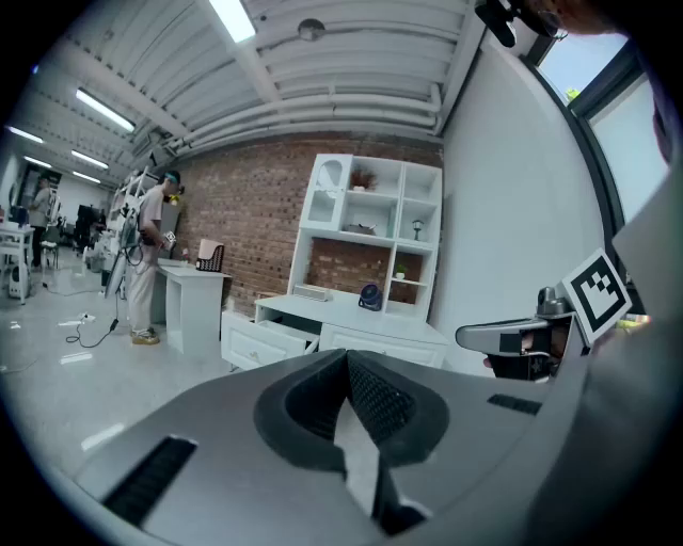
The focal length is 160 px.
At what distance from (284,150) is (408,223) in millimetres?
1621

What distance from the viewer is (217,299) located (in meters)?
1.370

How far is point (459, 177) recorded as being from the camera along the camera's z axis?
109.2 cm

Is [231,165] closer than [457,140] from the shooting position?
No

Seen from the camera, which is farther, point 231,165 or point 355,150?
point 231,165

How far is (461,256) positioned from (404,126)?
4.724ft

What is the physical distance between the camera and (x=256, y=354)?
53.7cm

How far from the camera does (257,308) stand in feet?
2.638

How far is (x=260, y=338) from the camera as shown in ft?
1.762

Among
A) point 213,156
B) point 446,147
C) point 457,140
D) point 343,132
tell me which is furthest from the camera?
point 213,156

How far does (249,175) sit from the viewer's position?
1599 millimetres

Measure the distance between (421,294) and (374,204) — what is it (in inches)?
31.91

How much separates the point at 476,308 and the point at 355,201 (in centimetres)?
115.5

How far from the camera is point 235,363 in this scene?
0.550 metres

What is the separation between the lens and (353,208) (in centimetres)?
135.5

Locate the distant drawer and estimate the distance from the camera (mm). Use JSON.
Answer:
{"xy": [256, 335], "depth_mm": 540}

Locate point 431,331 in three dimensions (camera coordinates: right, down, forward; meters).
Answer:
(0.500, 0.349, 0.822)

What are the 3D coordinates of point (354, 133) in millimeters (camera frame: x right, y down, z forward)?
(120, -1535, 1486)
